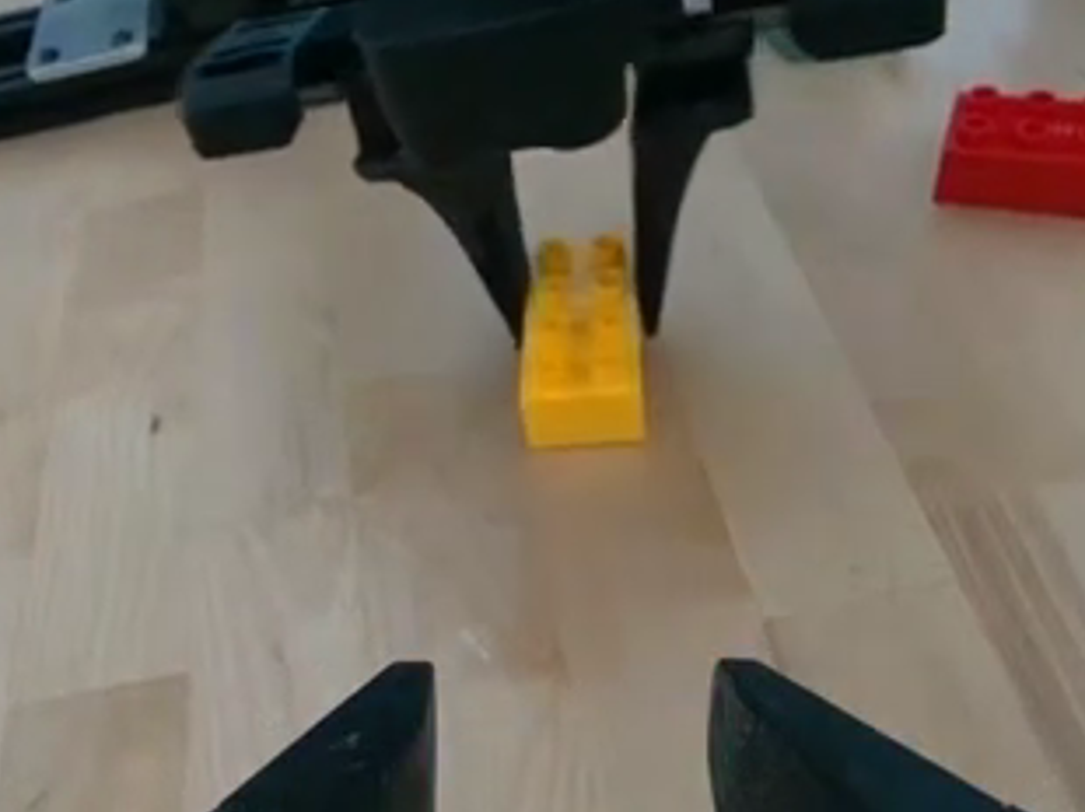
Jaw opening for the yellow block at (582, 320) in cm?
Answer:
3.1cm, roughly.
